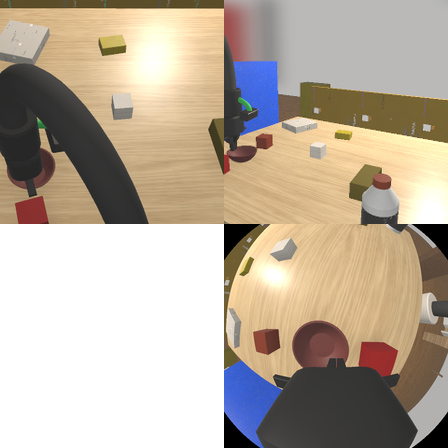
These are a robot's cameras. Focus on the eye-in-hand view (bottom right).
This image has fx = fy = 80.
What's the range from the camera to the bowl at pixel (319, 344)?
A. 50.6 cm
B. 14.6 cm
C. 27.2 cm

B

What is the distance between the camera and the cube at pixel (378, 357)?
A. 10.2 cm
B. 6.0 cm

A

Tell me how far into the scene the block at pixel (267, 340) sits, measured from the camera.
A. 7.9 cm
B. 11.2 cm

B

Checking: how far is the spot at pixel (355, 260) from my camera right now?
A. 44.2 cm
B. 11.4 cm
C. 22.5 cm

B

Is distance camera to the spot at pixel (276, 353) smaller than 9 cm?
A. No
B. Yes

A

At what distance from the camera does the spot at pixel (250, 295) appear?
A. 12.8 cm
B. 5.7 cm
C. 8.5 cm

A

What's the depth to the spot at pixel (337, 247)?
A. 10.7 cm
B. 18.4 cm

A

